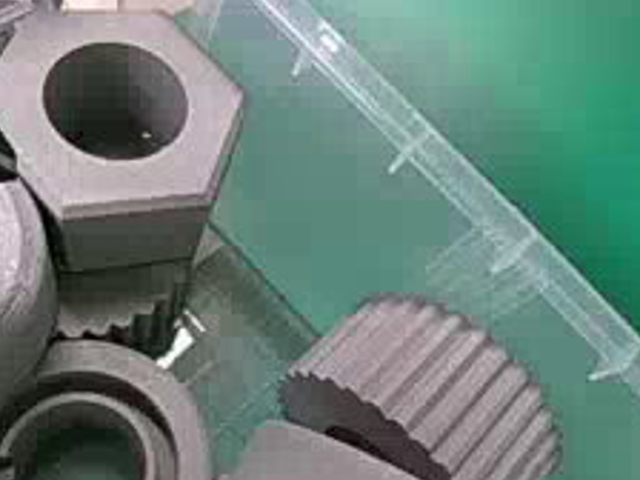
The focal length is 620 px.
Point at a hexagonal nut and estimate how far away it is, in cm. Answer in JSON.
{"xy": [115, 104], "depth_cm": 25.5}
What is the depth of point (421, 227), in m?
0.216
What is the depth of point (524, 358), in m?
0.217
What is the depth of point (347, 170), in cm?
22.6
